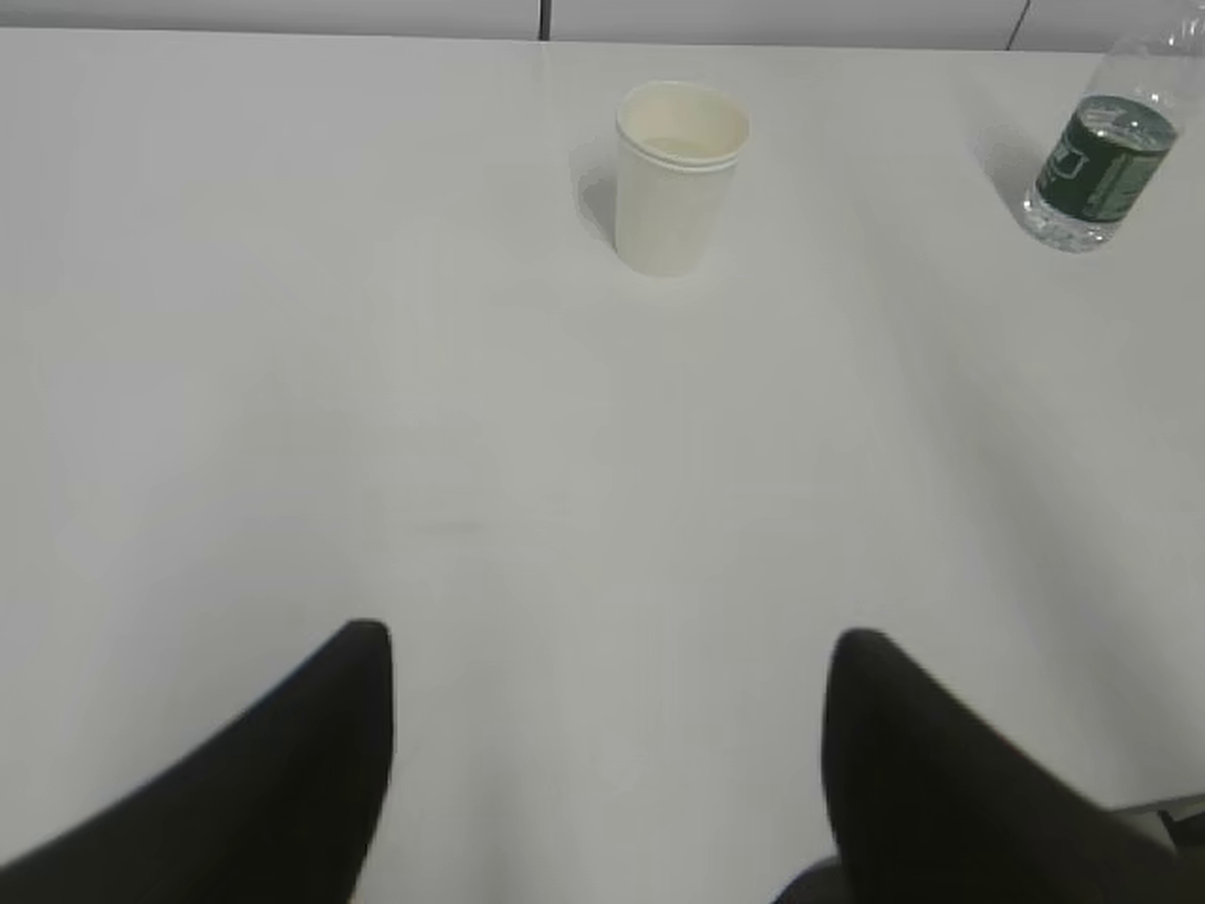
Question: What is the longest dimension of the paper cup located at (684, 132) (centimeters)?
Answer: 10.0

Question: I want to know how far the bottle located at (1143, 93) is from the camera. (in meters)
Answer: 0.500

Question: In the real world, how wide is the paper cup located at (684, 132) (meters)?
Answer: 0.058

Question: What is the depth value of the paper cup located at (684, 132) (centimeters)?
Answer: 50.4

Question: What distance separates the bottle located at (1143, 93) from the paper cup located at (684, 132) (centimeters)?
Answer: 24.6

